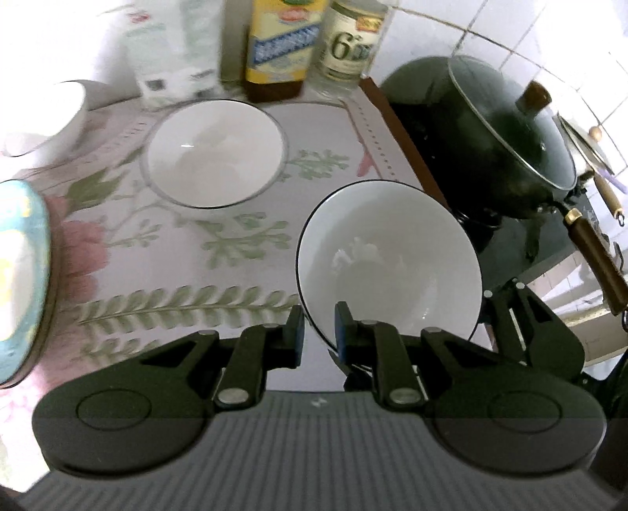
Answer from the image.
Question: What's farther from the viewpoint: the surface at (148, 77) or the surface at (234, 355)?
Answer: The more distant is the surface at (148, 77).

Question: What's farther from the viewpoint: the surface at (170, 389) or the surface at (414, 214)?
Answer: The more distant is the surface at (414, 214).

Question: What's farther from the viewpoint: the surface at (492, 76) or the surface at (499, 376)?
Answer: The more distant is the surface at (492, 76).

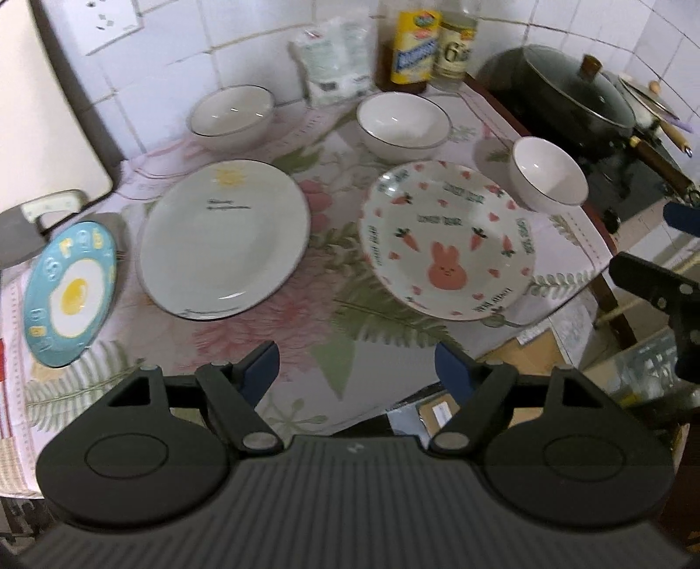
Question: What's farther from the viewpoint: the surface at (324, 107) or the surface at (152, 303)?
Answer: The more distant is the surface at (324, 107).

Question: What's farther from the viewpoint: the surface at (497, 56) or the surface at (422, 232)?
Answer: The more distant is the surface at (497, 56).

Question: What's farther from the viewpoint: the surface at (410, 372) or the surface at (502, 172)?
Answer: The more distant is the surface at (502, 172).

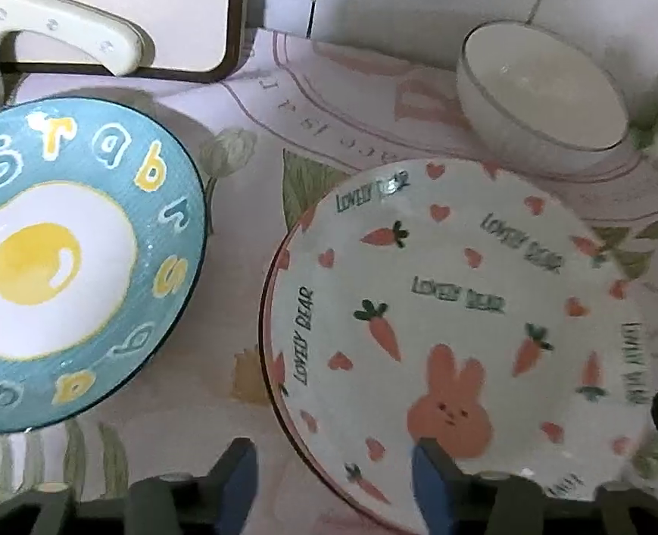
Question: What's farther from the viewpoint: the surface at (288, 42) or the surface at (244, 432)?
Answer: The more distant is the surface at (288, 42).

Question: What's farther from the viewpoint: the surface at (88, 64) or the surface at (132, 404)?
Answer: The more distant is the surface at (88, 64).

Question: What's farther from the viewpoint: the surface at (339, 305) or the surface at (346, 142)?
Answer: The more distant is the surface at (346, 142).

